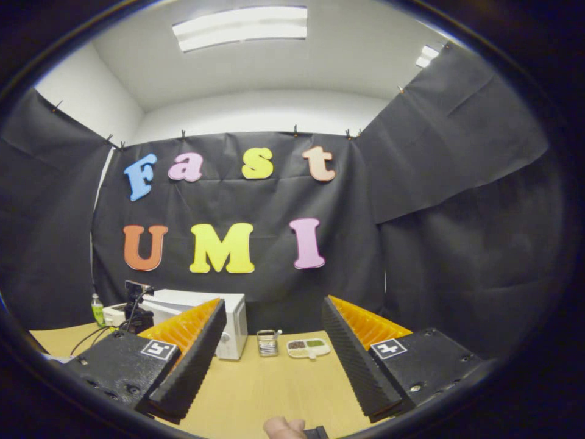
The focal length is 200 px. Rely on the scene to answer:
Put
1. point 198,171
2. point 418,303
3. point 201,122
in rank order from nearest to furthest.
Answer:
point 418,303 → point 198,171 → point 201,122

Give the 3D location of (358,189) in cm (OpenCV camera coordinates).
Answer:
(41.2, -21.2, 116.7)

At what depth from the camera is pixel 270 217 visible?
1.06 m

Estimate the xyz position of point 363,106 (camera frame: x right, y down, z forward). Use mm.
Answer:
(900, -1509, 1855)

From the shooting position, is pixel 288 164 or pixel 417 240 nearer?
pixel 417 240

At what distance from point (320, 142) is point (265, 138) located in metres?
0.37

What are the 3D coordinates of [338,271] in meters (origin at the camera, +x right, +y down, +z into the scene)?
(0.261, 0.323, 1.035)

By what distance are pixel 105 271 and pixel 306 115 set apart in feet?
7.24

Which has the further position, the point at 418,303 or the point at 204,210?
the point at 204,210

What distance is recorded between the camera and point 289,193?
1.10m

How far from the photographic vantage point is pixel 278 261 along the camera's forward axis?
0.99 m

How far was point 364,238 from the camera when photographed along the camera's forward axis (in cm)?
108.5

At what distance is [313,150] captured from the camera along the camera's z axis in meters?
1.21

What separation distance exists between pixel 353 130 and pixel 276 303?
142.9cm

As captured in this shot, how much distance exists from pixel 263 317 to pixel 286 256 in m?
0.39

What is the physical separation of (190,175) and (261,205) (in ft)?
1.60

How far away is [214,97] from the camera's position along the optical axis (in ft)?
5.51

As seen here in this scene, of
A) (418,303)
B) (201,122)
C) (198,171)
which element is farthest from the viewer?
(201,122)

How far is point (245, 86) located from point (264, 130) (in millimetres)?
1182

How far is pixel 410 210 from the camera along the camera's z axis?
0.83m

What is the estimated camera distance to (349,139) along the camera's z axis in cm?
129.7

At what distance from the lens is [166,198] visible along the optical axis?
985 millimetres

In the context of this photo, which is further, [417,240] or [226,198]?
[226,198]
